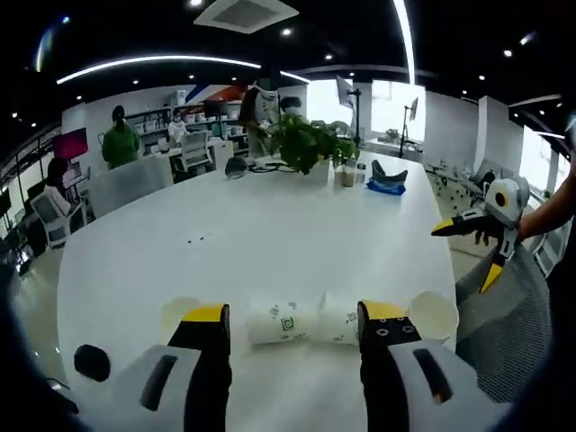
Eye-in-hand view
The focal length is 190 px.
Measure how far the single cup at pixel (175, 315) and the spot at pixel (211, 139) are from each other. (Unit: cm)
367.9

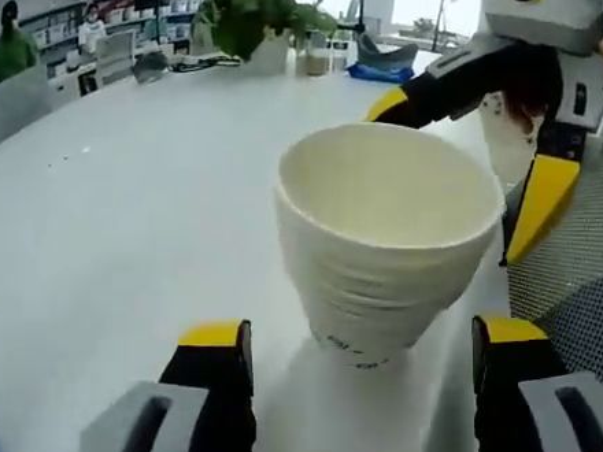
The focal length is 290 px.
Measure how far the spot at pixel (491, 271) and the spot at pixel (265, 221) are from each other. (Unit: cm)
18.8

